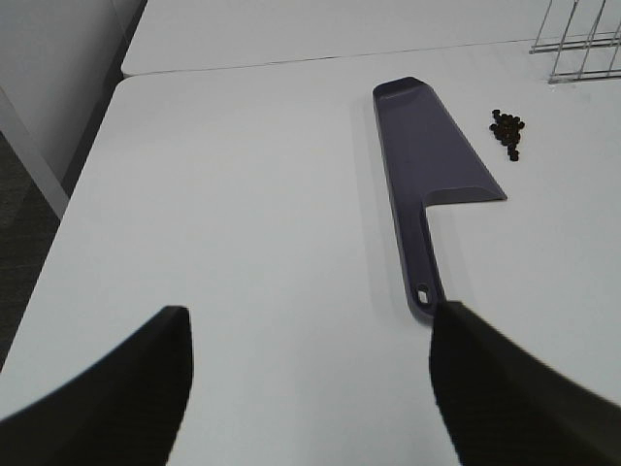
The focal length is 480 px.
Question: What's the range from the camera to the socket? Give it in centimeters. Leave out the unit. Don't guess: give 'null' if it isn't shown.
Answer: null

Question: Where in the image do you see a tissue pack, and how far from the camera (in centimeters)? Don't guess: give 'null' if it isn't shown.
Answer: null

